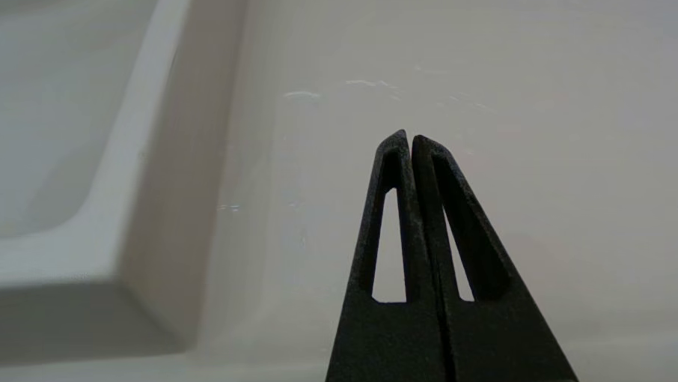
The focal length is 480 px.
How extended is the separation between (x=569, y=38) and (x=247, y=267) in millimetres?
220

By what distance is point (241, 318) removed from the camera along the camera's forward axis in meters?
0.196

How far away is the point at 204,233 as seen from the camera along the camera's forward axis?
0.209m

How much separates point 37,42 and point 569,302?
1.234 feet

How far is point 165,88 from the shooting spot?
0.180 meters

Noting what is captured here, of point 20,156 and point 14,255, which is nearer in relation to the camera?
point 14,255

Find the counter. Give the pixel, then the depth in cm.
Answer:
[534, 50], 26.5 cm

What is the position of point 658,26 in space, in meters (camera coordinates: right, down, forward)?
(0.189, -0.097, 0.266)

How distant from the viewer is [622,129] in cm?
22.7

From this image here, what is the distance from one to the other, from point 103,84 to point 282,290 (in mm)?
201

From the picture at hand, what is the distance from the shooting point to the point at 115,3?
368mm

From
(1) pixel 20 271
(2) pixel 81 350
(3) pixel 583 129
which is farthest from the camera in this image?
(3) pixel 583 129

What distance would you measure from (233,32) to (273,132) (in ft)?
0.217

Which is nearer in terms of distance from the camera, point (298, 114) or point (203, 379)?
point (203, 379)

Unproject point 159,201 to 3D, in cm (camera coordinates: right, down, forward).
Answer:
(-6.1, 0.3, 17.1)

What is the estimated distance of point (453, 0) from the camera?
298mm

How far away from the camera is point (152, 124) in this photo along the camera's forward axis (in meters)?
0.171

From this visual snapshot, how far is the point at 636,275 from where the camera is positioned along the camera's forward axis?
0.186m
